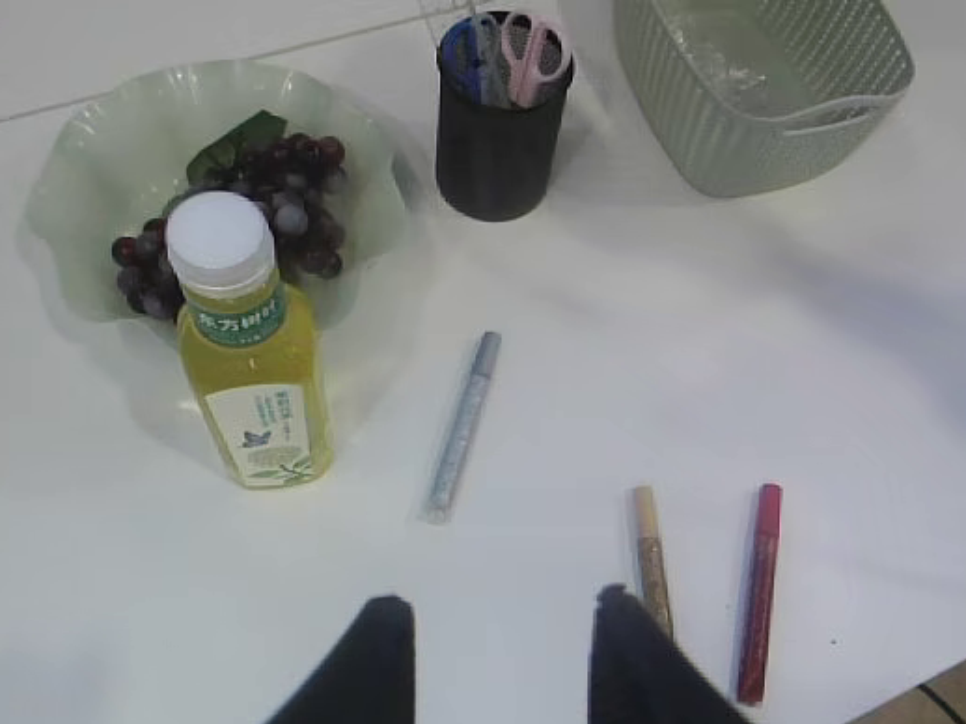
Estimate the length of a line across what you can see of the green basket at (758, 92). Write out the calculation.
True size ~ 17.3 cm
Edge pixels: (638, 98), (899, 98)
Size in pixels = 899 - 638 = 261 px
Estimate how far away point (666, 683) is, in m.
0.09
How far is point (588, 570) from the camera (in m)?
0.52
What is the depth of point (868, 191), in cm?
66.7
